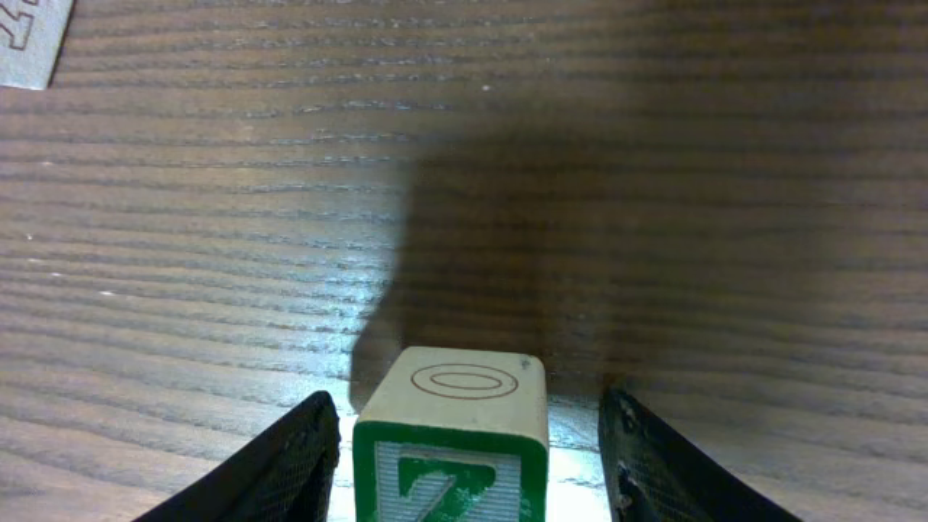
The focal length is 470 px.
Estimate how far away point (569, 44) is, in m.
0.085
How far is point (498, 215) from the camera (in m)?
0.093
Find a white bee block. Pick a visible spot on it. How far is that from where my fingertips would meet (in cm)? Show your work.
Where the fingertips would meet: at (458, 431), depth ≈ 9.5 cm
White bee block: at (453, 422), depth ≈ 7.1 cm
Ahead = object depth − fingertip depth = 7.1 − 9.5 = -2.4 cm
Right of the fingertips ≈ -0.1 cm
Down from the fingertips ≈ -1.0 cm
Straight-line distance = √(ahead² + right² + down²) = √((-2.4)² + (-0.1)² + (-1.0)²) = 2.6 cm
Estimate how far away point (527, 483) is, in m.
0.069
